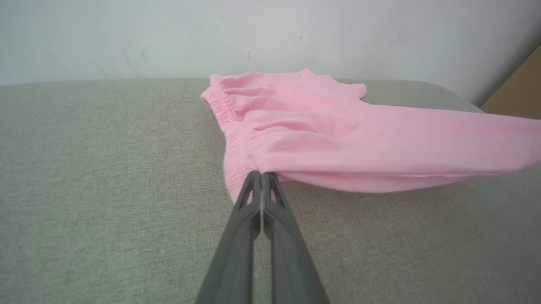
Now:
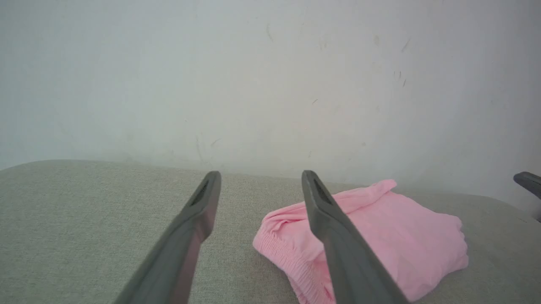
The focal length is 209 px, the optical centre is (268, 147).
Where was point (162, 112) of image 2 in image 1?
[73, 21]
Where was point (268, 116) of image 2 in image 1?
[194, 13]
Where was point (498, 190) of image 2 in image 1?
[432, 79]
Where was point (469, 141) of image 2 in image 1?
[403, 27]
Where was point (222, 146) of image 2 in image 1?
[154, 55]
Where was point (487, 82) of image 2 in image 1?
out of view
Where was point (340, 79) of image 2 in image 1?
out of view
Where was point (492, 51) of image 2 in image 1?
out of view
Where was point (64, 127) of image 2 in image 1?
out of view
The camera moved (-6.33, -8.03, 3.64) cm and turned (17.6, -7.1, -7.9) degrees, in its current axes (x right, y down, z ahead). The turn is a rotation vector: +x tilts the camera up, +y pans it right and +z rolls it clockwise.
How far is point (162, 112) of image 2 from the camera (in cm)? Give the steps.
Same point in image 1: (73, 21)
Lens distortion: too large to triangulate
Estimated depth ≈ 43.5 cm
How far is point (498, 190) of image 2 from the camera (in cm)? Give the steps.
Same point in image 1: (432, 79)
Lens distortion: too large to triangulate
Estimated depth ≈ 63.8 cm
